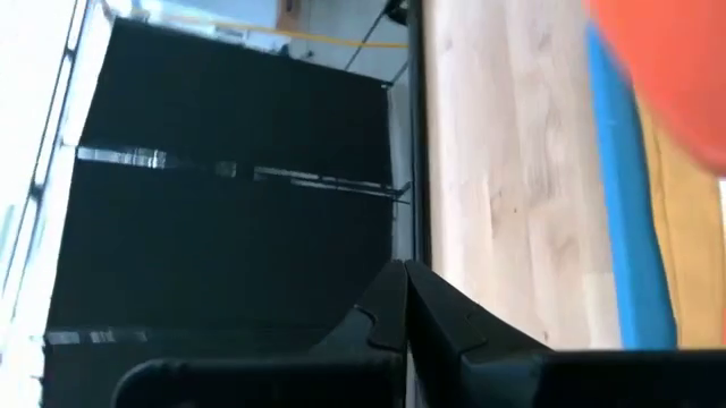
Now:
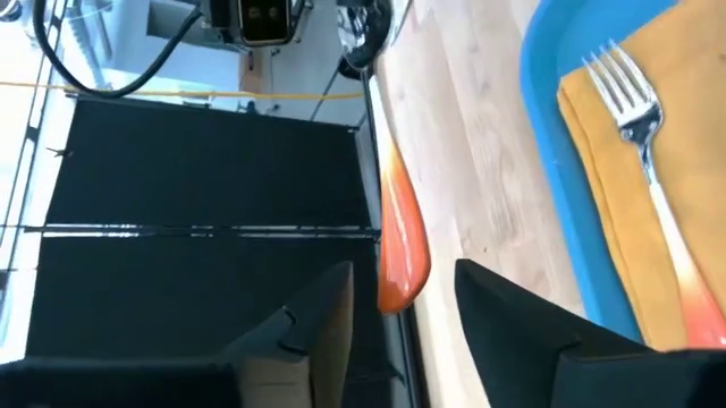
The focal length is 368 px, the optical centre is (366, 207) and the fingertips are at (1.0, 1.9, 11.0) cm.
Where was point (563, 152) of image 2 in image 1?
[620, 113]
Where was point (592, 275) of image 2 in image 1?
[629, 249]
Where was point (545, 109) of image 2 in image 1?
[610, 66]
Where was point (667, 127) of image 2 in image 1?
out of view
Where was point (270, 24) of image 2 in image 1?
out of view
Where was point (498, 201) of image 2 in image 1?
[537, 160]
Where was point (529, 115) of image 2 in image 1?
[590, 74]
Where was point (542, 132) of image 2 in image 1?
[602, 92]
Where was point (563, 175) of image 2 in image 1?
[616, 137]
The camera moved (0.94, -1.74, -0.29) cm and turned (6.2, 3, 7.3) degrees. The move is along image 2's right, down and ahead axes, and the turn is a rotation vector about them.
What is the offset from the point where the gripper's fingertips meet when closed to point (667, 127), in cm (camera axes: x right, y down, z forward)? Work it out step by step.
In image 1: out of view, so can't triangulate
Depth ≈ 20.9 cm
Right of the camera ≈ 17.4 cm
Down from the camera ≈ -4.6 cm
Offset = (right, down, depth) - fingertips = (17.4, -4.6, 20.9) - (1.0, 1.9, 11.0) = (16.4, -6.5, 9.9) cm
Between the fingers? no
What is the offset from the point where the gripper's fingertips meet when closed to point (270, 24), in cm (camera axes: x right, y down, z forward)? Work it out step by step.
In image 1: out of view, so can't triangulate
Depth ≈ 27.8 cm
Right of the camera ≈ -7.3 cm
Down from the camera ≈ -14.0 cm
Offset = (right, down, depth) - fingertips = (-7.3, -14.0, 27.8) - (1.0, 1.9, 11.0) = (-8.3, -15.9, 16.8) cm
Between the fingers? no
